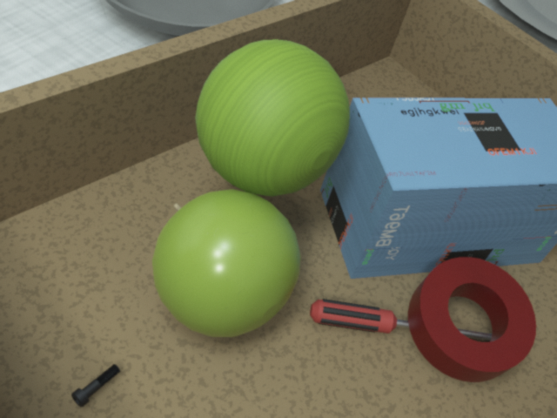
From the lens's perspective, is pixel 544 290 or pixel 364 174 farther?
pixel 544 290

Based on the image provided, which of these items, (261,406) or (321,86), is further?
(261,406)

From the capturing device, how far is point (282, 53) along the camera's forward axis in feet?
0.901

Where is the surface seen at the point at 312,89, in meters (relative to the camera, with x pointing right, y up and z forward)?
(0.014, 0.051, 0.270)

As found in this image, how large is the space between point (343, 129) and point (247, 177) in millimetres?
49

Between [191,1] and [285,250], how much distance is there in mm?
296

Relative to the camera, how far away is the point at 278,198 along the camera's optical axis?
383mm

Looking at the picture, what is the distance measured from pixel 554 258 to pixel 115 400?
0.276 metres

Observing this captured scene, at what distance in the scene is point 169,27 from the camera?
43.4cm

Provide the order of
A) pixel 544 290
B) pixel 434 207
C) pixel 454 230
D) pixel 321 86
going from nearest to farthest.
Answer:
pixel 321 86 → pixel 434 207 → pixel 454 230 → pixel 544 290

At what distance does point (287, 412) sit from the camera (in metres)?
0.296

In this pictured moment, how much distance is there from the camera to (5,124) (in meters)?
0.293

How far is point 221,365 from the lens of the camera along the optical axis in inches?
12.01

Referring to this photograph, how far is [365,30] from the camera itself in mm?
454

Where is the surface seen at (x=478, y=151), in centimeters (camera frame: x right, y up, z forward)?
(10.4, 3.0, 32.7)

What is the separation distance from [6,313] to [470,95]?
13.51 inches

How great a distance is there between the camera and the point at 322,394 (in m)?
0.305
